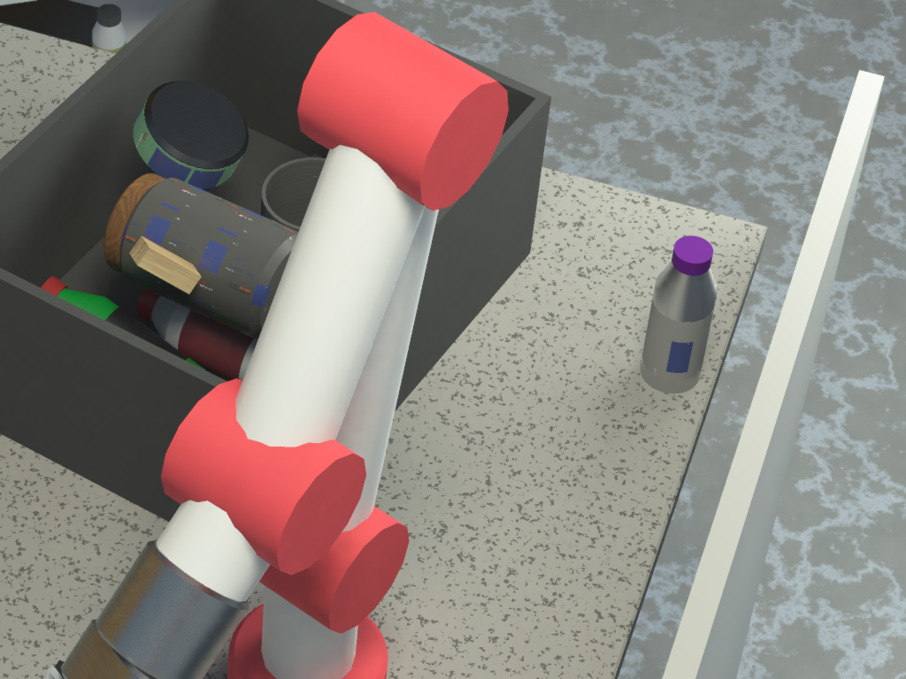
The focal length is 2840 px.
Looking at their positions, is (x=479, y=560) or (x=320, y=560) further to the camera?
(x=479, y=560)

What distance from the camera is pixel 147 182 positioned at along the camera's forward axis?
84.05 inches

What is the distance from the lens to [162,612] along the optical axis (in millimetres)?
1697

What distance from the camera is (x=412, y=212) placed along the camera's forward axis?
1.669 metres

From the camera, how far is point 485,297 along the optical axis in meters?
2.261

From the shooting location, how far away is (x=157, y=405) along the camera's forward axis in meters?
2.007

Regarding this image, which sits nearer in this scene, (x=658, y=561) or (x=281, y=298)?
(x=281, y=298)

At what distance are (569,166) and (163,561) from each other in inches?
76.21

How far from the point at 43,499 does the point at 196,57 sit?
41.2 centimetres

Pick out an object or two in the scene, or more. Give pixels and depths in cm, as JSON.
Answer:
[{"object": "jar", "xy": [206, 240], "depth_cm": 209.4}, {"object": "can", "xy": [190, 133], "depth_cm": 216.3}]

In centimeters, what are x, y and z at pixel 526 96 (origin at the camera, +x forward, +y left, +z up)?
(219.5, -5.7, 18.8)

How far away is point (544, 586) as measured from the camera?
207.6cm

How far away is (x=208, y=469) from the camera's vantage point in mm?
1696

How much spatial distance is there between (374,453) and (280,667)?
214 mm

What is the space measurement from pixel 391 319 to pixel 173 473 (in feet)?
0.531

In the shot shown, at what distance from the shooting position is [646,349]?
2.208 metres

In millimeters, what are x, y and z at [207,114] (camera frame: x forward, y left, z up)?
(2182, 188, 173)

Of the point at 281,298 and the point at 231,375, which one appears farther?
the point at 231,375
